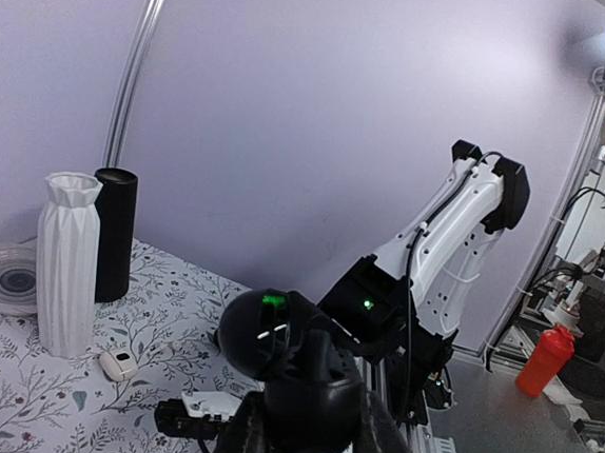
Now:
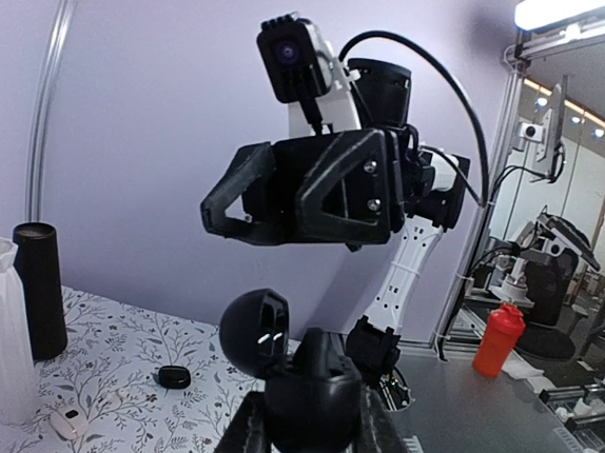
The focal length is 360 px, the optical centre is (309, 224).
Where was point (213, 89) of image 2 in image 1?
[308, 67]
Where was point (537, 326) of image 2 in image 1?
[580, 359]
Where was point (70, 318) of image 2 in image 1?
[133, 267]
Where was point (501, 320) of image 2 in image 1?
[552, 340]
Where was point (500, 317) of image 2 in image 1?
[551, 337]
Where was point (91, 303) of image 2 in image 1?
[155, 257]
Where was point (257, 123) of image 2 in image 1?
[348, 107]
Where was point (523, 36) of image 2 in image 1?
out of view
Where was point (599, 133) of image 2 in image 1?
out of view
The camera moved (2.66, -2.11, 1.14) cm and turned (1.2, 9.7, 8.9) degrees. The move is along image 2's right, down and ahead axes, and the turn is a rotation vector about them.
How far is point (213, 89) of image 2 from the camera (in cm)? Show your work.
Match in image 1: (308, 67)
Lens distortion: too large to triangulate
Depth ≈ 66.3 cm
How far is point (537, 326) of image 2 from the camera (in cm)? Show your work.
Match in image 1: (580, 359)
Lens distortion: too large to triangulate
Depth ≈ 197.4 cm
